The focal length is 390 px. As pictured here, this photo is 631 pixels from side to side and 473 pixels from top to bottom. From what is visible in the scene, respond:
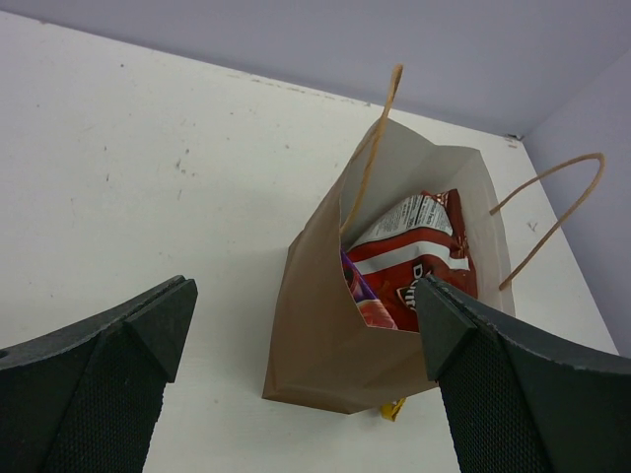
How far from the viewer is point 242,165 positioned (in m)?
0.59

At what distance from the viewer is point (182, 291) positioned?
0.14 metres

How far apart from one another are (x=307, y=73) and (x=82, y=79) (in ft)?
1.24

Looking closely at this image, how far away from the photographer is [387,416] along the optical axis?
0.47 metres

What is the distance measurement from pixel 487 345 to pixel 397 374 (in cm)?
22.4

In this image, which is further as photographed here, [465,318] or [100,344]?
[465,318]

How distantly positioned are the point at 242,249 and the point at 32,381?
1.519 ft

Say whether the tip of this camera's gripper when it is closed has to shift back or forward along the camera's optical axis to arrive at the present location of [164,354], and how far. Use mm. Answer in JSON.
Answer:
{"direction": "back", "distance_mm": 28}

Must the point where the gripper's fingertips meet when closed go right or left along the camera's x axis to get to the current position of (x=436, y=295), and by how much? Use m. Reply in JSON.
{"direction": "right", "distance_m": 0.047}

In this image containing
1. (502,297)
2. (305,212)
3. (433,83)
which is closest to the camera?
(502,297)

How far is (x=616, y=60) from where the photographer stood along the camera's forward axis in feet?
2.64

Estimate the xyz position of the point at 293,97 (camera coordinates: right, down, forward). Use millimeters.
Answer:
(-53, -266, 715)

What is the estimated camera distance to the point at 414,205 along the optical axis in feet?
1.25

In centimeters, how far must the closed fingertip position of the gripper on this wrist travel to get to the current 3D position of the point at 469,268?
23.0

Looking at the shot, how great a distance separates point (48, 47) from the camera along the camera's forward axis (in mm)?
564

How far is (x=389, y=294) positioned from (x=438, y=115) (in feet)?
2.19

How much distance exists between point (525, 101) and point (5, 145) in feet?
3.21

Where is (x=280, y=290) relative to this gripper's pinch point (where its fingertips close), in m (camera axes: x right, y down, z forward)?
(-0.046, 0.042, 0.355)

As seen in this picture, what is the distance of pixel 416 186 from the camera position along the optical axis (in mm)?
399

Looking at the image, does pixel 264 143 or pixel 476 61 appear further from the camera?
pixel 476 61

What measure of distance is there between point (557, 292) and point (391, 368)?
23.70 inches

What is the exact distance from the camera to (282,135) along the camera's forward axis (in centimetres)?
65.7

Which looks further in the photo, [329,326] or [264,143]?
[264,143]

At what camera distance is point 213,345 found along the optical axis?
1.483 ft

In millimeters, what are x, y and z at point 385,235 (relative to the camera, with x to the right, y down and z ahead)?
(63, -5, 385)

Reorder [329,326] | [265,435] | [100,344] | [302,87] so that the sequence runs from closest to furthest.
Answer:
1. [100,344]
2. [329,326]
3. [265,435]
4. [302,87]

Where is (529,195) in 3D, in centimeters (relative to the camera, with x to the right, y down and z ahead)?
(47.0, -9.9, 86.1)
